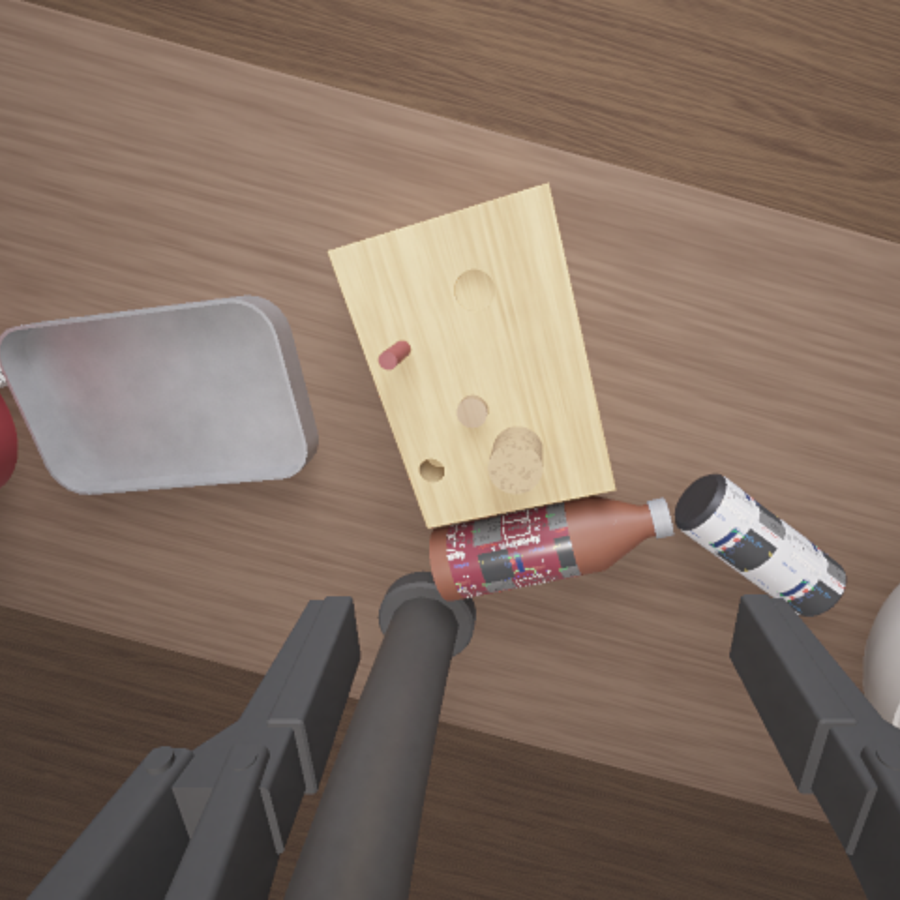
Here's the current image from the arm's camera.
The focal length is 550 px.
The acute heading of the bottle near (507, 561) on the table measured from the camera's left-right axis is 19 degrees.
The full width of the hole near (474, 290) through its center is 2.6 centimeters.
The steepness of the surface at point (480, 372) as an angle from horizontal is 0 degrees.
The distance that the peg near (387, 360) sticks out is 3.7 centimeters.
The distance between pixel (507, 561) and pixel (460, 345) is 16.8 centimeters.
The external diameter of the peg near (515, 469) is 3.6 centimeters.
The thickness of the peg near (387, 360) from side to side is 1.2 centimeters.
